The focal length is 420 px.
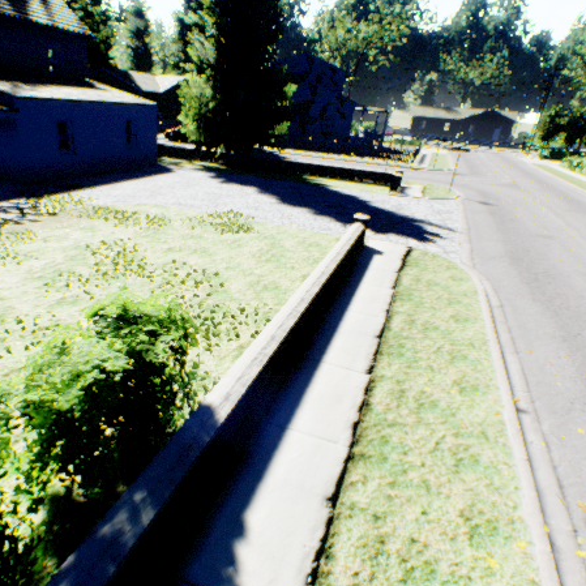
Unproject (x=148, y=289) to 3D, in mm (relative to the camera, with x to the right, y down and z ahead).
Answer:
(-3258, -80, 9107)

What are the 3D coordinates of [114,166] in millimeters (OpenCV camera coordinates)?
(-10163, -7127, 23171)

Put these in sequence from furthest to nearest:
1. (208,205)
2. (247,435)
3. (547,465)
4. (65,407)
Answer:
(208,205)
(547,465)
(247,435)
(65,407)

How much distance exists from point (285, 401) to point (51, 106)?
19350 mm

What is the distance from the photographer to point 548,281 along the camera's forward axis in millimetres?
12423

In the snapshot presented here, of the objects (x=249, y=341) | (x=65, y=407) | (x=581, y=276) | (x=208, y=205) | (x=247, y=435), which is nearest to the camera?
(x=65, y=407)

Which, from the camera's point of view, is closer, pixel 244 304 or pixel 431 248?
pixel 244 304

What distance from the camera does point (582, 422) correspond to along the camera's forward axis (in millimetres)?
6494

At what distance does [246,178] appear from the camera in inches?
969

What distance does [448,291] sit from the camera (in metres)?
10.6

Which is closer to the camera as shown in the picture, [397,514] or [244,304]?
[397,514]

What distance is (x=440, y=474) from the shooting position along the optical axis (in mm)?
5006

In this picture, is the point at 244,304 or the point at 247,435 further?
the point at 244,304

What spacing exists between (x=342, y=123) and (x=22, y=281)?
43565mm

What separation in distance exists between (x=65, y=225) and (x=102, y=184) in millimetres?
7254

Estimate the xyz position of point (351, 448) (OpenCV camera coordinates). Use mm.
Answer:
(716, 1950, 5223)

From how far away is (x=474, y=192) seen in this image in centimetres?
2727

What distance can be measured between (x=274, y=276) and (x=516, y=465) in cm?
675

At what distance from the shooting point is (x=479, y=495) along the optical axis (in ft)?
15.7

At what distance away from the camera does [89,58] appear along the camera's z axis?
58.9 meters

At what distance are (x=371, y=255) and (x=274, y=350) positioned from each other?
7585 mm

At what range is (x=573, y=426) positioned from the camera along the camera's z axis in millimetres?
6380

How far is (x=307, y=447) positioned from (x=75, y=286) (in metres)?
6.50
